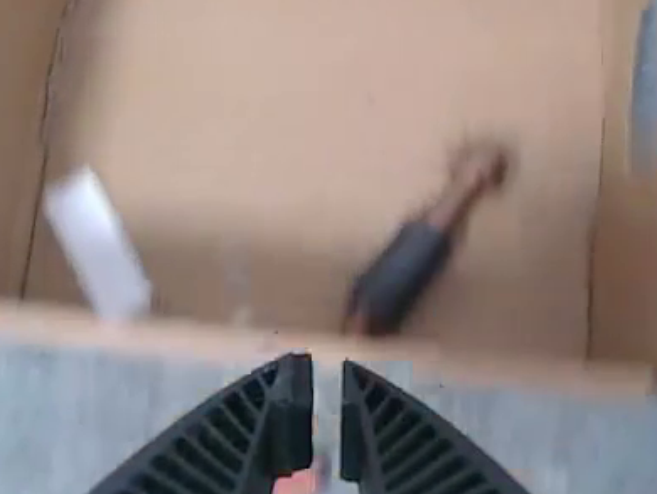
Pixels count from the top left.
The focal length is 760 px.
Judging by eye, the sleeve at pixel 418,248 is 22.9 cm from the camera.
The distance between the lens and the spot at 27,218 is 25.2 cm.
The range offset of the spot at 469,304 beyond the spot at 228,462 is 12.7 cm.
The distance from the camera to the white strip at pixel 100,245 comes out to 25.1 cm.
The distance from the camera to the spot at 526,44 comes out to 24.9 cm.
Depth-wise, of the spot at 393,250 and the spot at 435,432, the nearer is the spot at 435,432.
